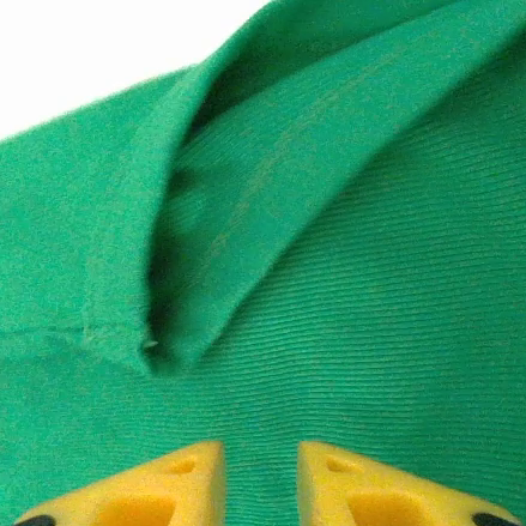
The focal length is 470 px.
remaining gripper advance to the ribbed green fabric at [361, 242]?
The ribbed green fabric at [361, 242]: 41 millimeters.
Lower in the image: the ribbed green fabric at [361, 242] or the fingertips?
In the image, the fingertips appear lower than the ribbed green fabric at [361, 242].
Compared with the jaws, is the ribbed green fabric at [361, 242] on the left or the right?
For the ribbed green fabric at [361, 242], it's right.
